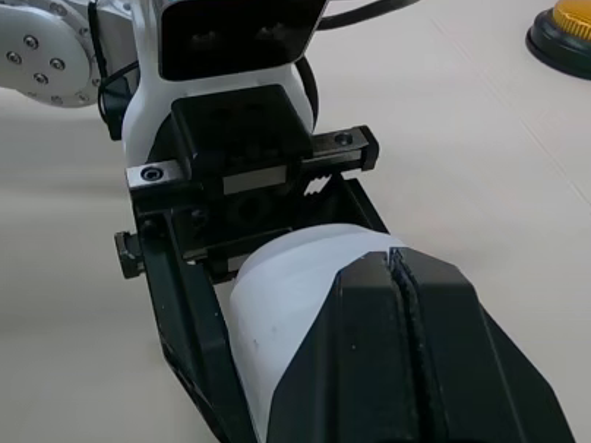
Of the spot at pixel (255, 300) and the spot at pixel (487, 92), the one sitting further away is the spot at pixel (487, 92).
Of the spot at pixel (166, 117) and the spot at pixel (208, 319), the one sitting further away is the spot at pixel (166, 117).
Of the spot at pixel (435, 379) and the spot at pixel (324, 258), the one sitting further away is the spot at pixel (324, 258).
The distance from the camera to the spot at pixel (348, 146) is 16.9 centimeters.
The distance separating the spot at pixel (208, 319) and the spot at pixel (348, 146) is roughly 6.6 centimeters.
